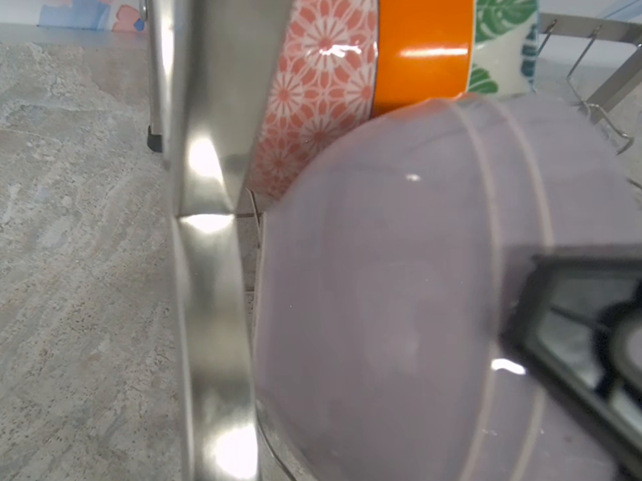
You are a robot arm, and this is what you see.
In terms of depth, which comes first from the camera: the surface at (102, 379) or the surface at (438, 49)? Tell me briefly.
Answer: Pretty sure it's the surface at (438, 49).
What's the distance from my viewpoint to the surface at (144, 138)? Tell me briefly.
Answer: Close to 10.8 in.
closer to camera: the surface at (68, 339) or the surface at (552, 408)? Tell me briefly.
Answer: Closer: the surface at (552, 408)
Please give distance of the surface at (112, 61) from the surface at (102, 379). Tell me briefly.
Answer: They're about 8.4 in apart.
